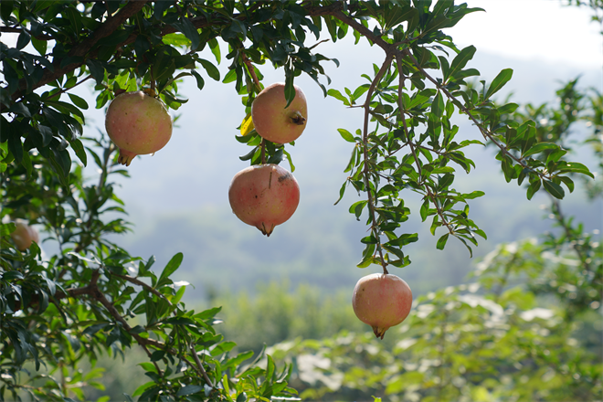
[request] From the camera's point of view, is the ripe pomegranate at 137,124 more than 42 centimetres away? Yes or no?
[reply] Yes
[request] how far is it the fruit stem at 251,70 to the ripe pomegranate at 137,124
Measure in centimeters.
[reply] 17.9 centimetres
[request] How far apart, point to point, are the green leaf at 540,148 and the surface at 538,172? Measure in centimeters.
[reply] 3.2 centimetres
